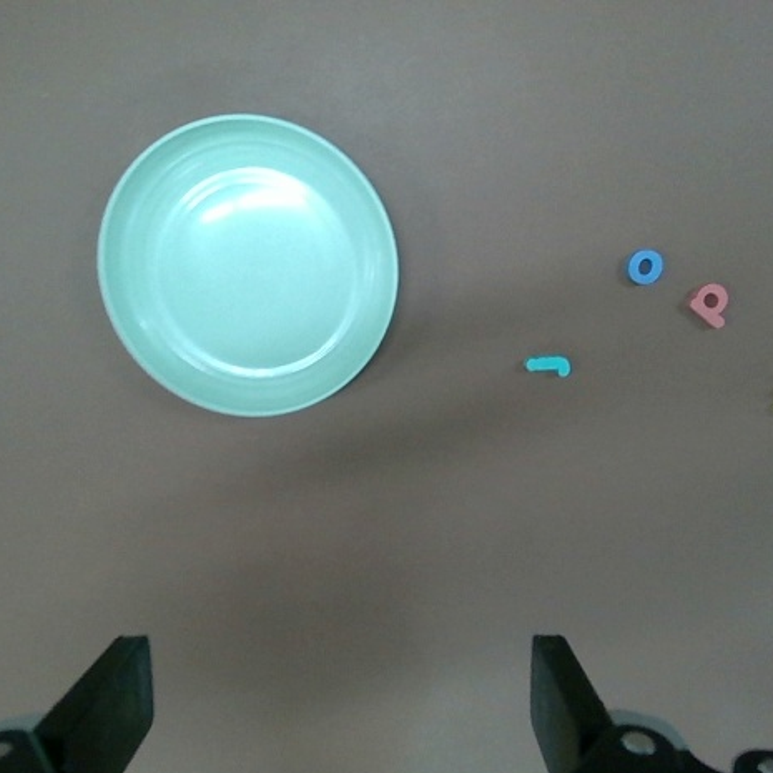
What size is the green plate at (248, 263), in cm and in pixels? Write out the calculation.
True size ≈ 19.7 cm
Edge pixels: (138, 157), (356, 374)
Size in the image = sqrt((356 - 138)^2 + (374 - 157)^2) = 308 px
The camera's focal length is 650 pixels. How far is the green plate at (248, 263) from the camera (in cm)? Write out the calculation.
Depth = focal length * true size / size in the image = 650 * 19.7 / 308 = 41.6 cm
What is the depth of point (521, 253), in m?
0.458
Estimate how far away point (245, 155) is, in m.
0.419
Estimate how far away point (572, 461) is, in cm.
50.4
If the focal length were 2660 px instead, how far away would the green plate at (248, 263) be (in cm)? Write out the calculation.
Depth = focal length * true size / size in the image = 2660 * 19.7 / 308 = 170.1 cm
